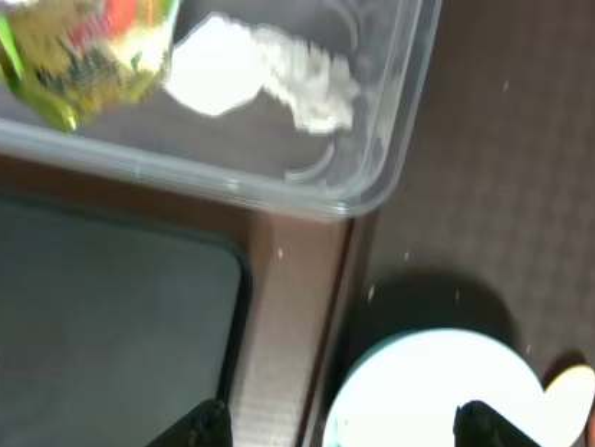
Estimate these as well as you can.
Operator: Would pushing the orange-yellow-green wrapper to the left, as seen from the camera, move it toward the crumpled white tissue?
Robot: no
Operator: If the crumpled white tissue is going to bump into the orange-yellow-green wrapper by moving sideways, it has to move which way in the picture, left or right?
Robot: left
